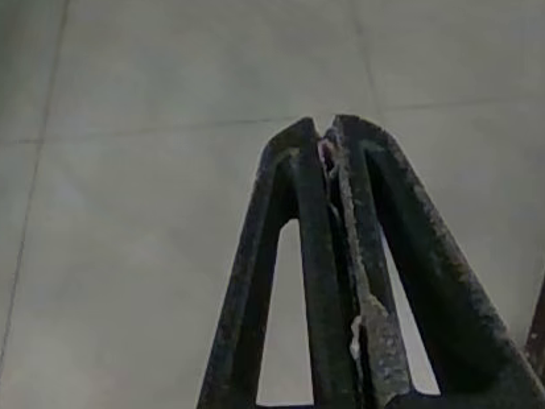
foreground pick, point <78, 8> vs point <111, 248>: point <111, 248>
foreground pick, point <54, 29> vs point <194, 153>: point <194, 153>
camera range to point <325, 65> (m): 1.67
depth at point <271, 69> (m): 1.67
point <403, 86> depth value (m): 1.62
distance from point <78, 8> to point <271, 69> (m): 0.48
